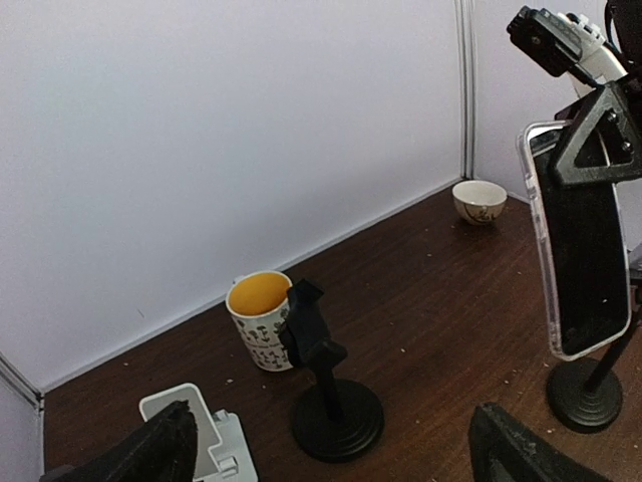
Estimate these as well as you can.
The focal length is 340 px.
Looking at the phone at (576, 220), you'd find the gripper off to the left in this shot.
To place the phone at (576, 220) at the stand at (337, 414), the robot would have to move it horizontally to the left in the image.
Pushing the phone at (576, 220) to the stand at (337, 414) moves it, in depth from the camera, farther
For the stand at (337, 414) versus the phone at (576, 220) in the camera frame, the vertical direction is down.
